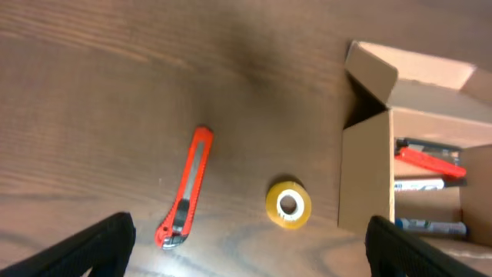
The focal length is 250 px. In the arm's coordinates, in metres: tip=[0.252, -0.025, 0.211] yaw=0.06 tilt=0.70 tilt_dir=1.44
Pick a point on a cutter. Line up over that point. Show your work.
Cutter: at (185, 188)
Where the gripper would land: (218, 205)
Offset right in the image ~ -0.041 m
Offset up in the image ~ 0.019 m
Image right, in the arm's axes = (cos(yaw), sin(yaw)) = (cos(0.06), sin(0.06)) = (0.998, 0.060)
Image up, in the arm's axes = (-sin(yaw), cos(yaw)) = (-0.060, 0.998)
Move = offset right * image right + offset up * image up = -0.041 * (0.998, 0.060) + 0.019 * (-0.060, 0.998) = (-0.042, 0.017) m
Goal = tip + move = (0.252, -0.025) + (-0.042, 0.017) = (0.210, -0.008) m
Distance to move = sqrt((-0.042)**2 + 0.017**2) = 0.045 m
Lined up before moving (within 0.02 m)? 0.045 >= 0.02, so no
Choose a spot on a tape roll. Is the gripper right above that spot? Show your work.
Tape roll: at (288, 205)
Where the gripper would land: (218, 205)
Offset right in the image ~ 0.089 m
Offset up in the image ~ 0.001 m
Image right, in the arm's axes = (cos(yaw), sin(yaw)) = (cos(0.06), sin(0.06)) = (0.998, 0.060)
Image up, in the arm's axes = (-sin(yaw), cos(yaw)) = (-0.060, 0.998)
Move = offset right * image right + offset up * image up = 0.089 * (0.998, 0.060) + 0.001 * (-0.060, 0.998) = (0.089, 0.006) m
Goal = tip + move = (0.252, -0.025) + (0.089, 0.006) = (0.341, -0.019) m
Distance to move = sqrt(0.089**2 + 0.006**2) = 0.089 m
Lined up (within 0.02 m)? 0.089 >= 0.02, so no
